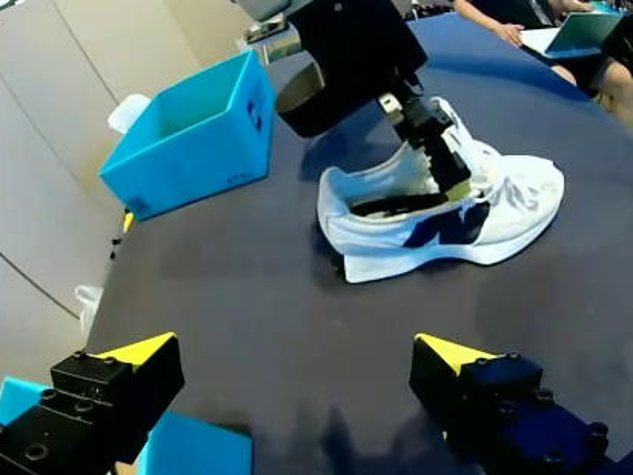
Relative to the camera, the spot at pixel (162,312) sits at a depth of 42.6 centimetres.
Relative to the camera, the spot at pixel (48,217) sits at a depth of 134.1 centimetres.
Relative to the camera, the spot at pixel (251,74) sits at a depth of 61.4 centimetres.
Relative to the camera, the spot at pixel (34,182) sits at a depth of 127.3 centimetres.
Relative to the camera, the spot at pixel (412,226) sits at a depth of 29.8 centimetres.
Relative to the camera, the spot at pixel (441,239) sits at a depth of 31.0 centimetres.
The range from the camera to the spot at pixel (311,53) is 18.4 centimetres.
